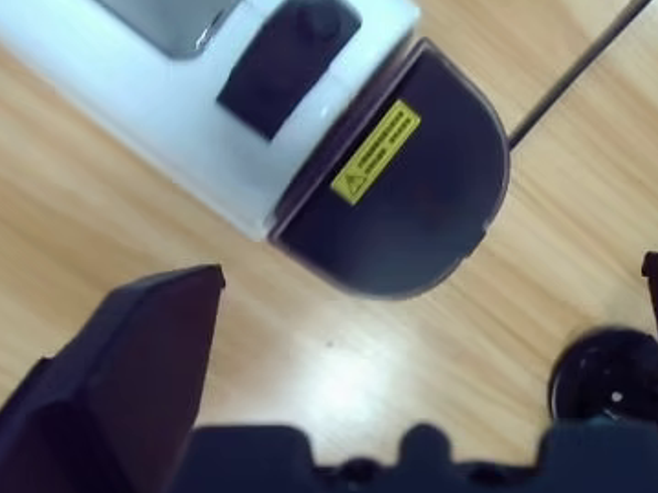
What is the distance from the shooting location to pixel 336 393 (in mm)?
393

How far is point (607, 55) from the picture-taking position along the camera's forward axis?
1.306 ft

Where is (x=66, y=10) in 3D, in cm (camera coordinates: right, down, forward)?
(-7.3, -6.7, 17.6)

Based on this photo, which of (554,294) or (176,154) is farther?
(554,294)

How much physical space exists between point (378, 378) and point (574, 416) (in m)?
0.158

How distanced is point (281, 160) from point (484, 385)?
28.8cm

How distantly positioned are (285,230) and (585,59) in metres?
0.299

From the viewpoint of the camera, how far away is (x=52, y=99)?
1.260 ft

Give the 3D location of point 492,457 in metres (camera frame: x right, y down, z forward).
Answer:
(0.125, 0.164, 0.397)

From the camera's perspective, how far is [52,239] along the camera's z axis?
38.4cm

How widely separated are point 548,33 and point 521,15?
2.4cm

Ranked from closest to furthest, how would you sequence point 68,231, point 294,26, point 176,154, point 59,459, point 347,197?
point 59,459, point 294,26, point 176,154, point 347,197, point 68,231

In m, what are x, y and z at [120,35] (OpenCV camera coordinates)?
(-0.059, -0.060, 0.174)

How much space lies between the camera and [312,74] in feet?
0.560

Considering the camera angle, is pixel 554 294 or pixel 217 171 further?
pixel 554 294

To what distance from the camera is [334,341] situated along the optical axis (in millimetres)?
392

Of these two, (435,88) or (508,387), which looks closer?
(435,88)

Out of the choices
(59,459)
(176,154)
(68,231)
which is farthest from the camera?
(68,231)

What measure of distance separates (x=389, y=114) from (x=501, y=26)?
0.224 m

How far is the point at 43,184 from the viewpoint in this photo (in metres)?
0.384

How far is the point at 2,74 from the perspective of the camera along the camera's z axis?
38.3 centimetres

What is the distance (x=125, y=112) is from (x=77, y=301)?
233 mm

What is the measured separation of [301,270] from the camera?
391 millimetres
